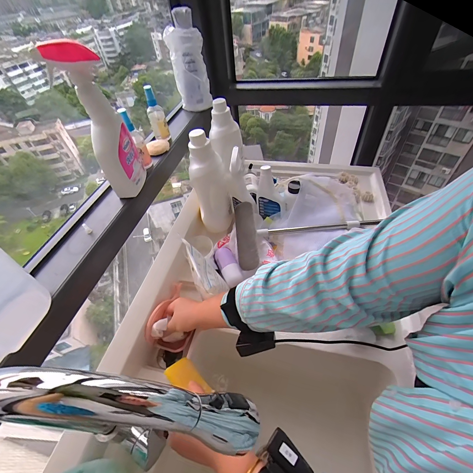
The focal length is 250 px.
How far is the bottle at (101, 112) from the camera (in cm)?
45.9
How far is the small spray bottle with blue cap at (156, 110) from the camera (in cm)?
65.0
